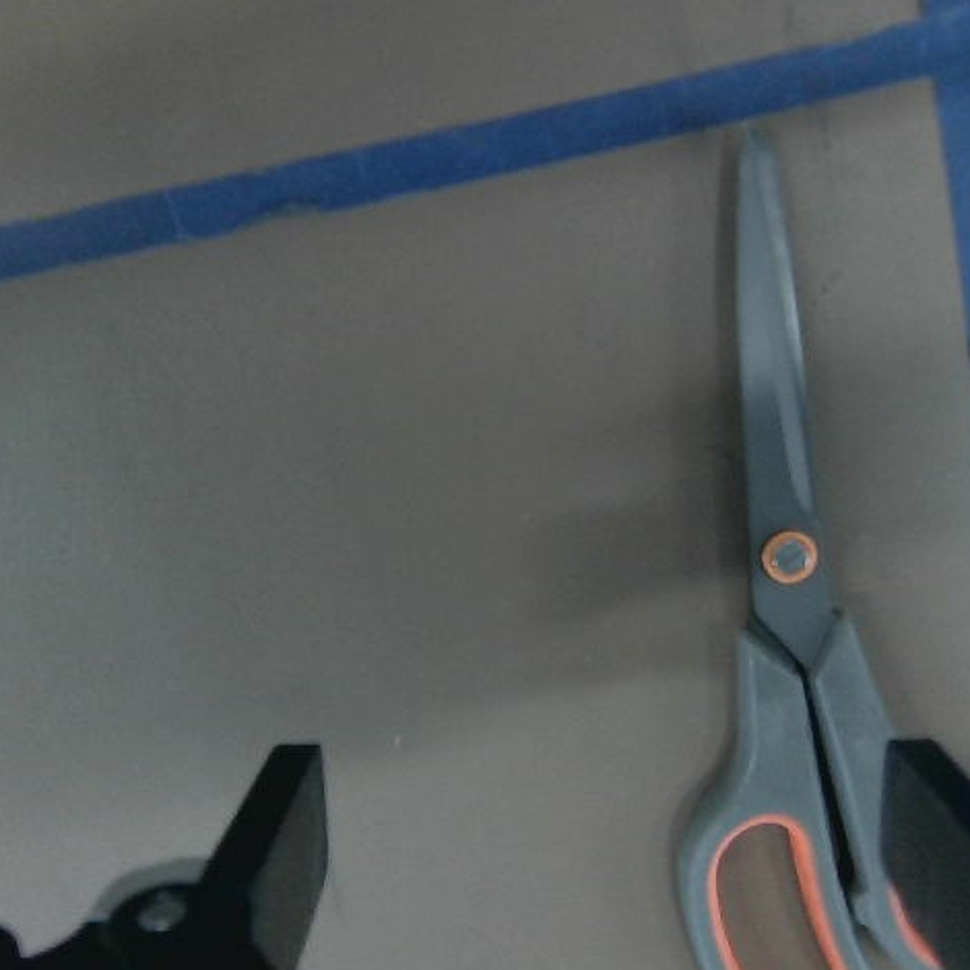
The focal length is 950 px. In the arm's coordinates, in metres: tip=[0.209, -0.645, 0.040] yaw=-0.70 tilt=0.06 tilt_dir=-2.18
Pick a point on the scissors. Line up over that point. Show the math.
Scissors: pixel (803, 768)
Spot straight below the gripper: (582, 746)
Offset right in the picture ≈ 0.044 m
Offset up in the picture ≈ -0.003 m
Picture right, in the arm's axes = (cos(yaw), sin(yaw)) = (cos(-0.70), sin(-0.70)) = (0.765, -0.644)
Picture up, in the arm's axes = (-sin(yaw), cos(yaw)) = (0.644, 0.765)
Move = offset right × picture right + offset up × picture up = 0.044 × (0.765, -0.644) + (-0.003) × (0.644, 0.765) = (0.032, -0.031) m
New position = tip + move = (0.209, -0.645) + (0.032, -0.031) = (0.241, -0.676) m
Length of the move = √(0.032² + (-0.031)²) = 0.045 m
Lined up to begin with (within 0.02 m)? 0.045 ≥ 0.02, so no
